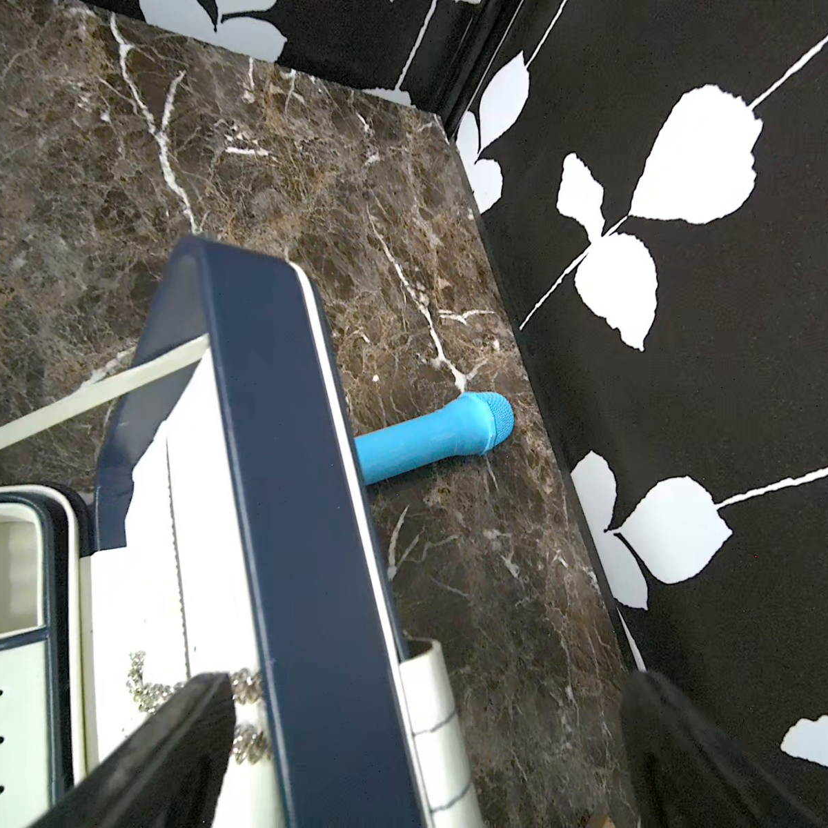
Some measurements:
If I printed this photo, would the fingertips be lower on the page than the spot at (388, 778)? no
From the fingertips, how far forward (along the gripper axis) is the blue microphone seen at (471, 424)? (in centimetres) 25.7 centimetres
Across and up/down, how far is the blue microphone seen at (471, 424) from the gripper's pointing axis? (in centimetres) right by 3.6 centimetres, then down by 7.0 centimetres
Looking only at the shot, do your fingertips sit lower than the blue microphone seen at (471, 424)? yes
